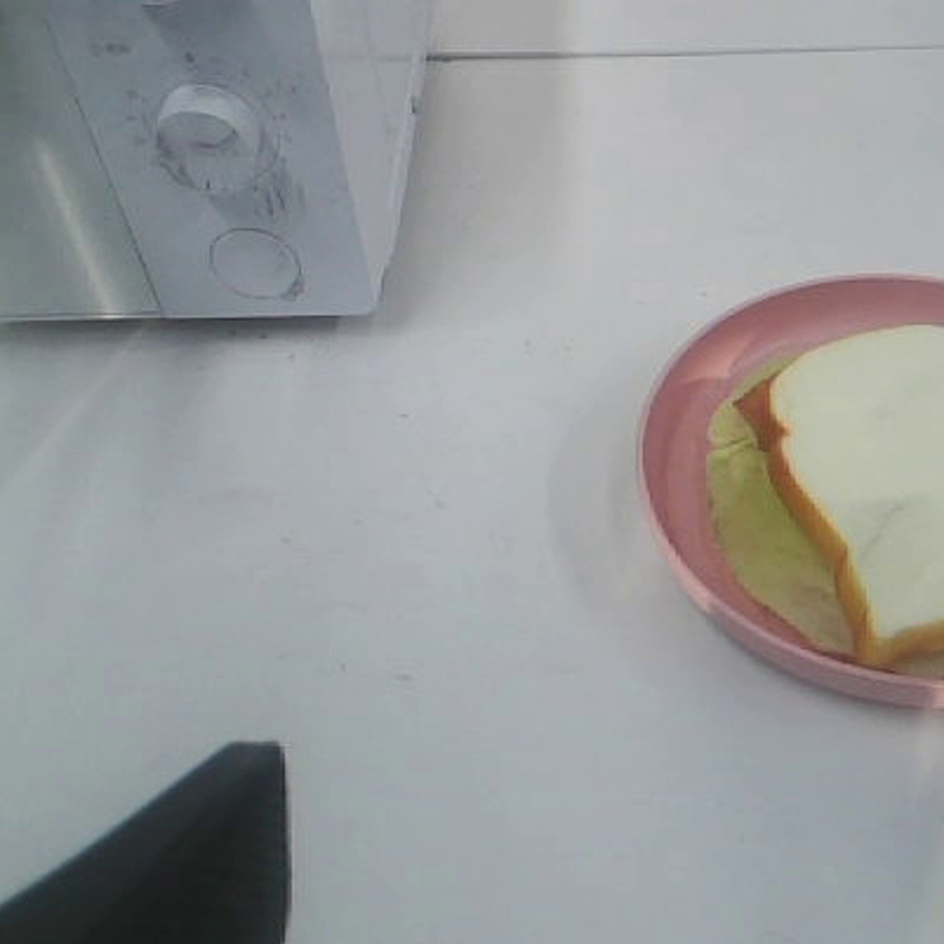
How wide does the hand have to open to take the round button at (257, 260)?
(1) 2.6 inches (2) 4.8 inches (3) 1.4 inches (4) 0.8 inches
(3)
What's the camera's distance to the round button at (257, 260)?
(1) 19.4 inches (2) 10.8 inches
(1)
